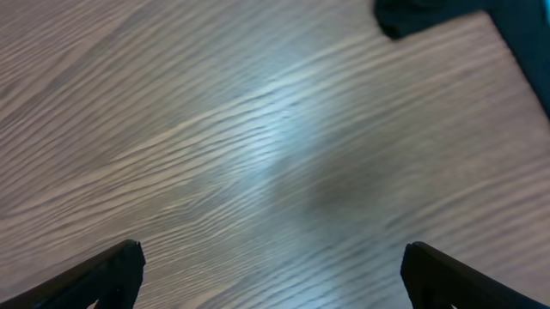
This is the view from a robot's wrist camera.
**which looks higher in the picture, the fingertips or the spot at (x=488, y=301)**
the fingertips

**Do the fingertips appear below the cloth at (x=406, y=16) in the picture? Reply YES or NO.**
YES

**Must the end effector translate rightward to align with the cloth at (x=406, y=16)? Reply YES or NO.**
YES

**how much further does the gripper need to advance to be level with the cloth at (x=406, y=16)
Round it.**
~19 cm

